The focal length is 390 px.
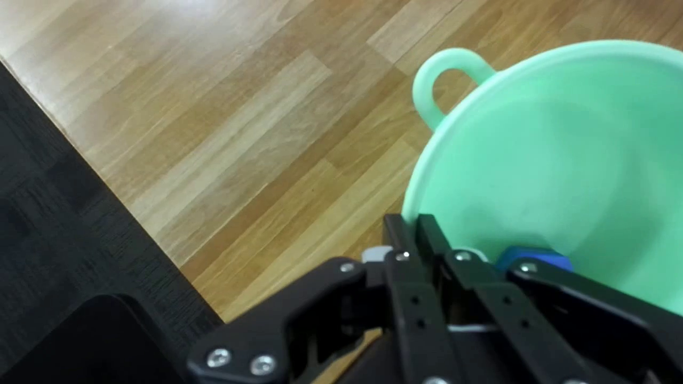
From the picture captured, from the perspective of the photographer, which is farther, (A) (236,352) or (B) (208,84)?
(B) (208,84)

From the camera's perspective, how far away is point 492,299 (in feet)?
0.322

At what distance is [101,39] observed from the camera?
28.4 cm

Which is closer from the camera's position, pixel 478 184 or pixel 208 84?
pixel 478 184

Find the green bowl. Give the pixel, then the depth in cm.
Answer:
(555, 170), 18.4 cm

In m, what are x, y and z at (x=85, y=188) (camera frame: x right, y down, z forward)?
(-0.684, -0.017, 1.050)

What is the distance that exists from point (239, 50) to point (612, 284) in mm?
266

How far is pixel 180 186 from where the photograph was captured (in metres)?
0.255

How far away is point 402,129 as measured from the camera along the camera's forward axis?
26.1 centimetres

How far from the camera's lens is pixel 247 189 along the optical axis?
0.254 m

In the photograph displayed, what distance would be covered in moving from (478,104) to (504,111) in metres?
0.021

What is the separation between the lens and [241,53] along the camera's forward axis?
0.278 m

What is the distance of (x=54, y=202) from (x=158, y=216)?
1.023m

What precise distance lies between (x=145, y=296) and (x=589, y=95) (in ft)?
3.426

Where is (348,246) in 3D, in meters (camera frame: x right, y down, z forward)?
(0.005, 0.033, 0.243)

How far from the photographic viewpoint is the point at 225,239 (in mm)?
246

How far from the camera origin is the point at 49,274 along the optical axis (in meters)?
0.999

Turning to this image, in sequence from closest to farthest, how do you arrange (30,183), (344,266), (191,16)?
1. (344,266)
2. (191,16)
3. (30,183)
